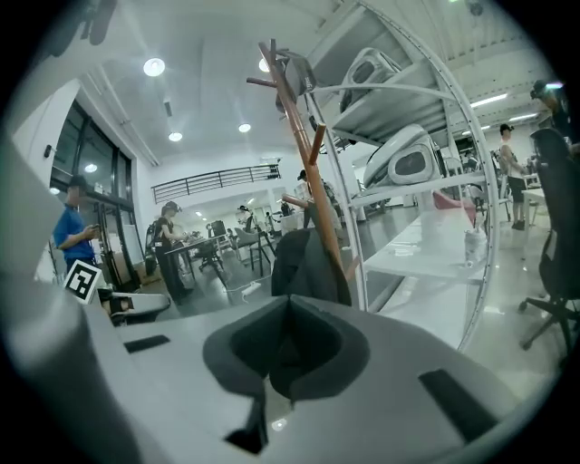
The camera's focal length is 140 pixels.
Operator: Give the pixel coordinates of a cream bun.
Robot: There isn't a cream bun in this view.
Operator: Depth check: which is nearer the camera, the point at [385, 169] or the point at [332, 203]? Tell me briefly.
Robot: Pretty sure it's the point at [385, 169].
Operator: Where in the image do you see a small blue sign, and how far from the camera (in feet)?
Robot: I'd need a view that shows the small blue sign, and this one doesn't.
